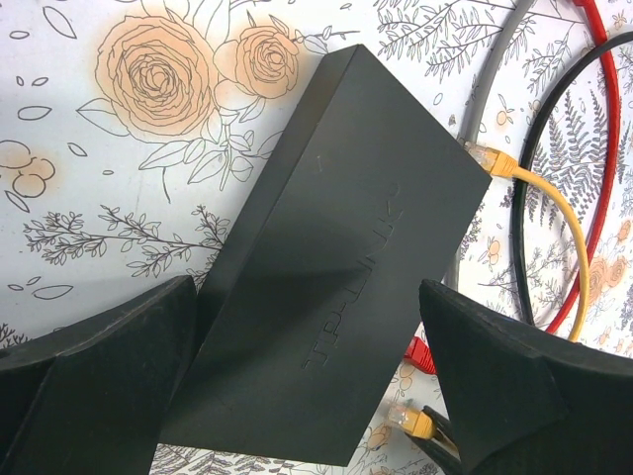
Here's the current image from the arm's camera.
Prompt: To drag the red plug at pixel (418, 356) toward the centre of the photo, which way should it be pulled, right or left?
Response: left

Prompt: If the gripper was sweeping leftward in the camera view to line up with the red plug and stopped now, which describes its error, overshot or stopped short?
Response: overshot

